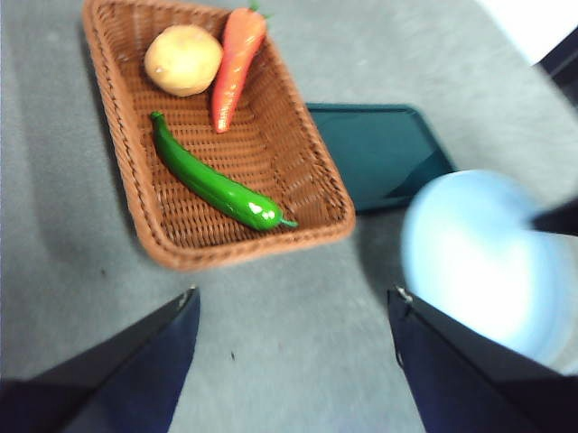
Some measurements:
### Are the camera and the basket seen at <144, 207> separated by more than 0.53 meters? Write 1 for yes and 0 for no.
0

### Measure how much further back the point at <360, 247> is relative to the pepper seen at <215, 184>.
Roughly 0.09 meters.

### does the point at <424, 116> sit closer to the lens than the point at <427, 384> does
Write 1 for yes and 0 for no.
0

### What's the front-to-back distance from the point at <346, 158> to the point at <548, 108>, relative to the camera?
Roughly 0.34 meters.

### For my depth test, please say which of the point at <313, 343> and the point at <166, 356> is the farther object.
The point at <313, 343>.

